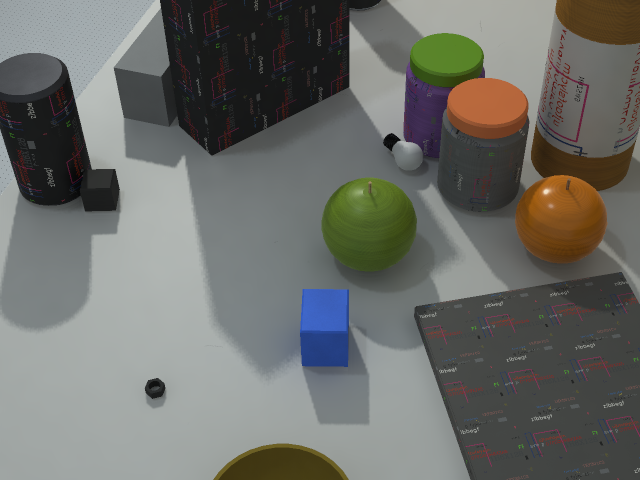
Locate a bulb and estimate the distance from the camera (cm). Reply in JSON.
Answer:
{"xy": [404, 152], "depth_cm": 89.8}

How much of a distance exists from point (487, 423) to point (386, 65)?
446 millimetres

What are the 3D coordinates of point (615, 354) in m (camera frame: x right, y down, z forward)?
(0.220, 0.085, 0.749)

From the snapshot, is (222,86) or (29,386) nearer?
(29,386)

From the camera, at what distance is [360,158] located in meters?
0.929

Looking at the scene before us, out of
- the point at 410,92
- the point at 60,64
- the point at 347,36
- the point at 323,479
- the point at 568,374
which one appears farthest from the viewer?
the point at 347,36

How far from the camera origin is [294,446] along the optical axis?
669 millimetres

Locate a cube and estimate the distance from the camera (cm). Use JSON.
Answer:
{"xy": [99, 190], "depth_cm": 86.7}

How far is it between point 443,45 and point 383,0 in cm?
24.9

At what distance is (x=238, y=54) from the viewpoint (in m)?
0.883

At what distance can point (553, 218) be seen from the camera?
787 mm

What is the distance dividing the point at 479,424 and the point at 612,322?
5.66 inches

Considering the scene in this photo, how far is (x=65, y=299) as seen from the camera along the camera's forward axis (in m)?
0.815

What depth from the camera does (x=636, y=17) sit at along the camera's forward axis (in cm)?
76.3

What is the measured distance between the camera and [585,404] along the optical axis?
719 mm

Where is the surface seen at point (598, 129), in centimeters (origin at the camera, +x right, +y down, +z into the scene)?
(23.2, -9.2, 84.0)

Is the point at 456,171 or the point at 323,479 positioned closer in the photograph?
the point at 323,479

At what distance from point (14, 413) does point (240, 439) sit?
169 millimetres

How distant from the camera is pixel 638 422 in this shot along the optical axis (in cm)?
70.7
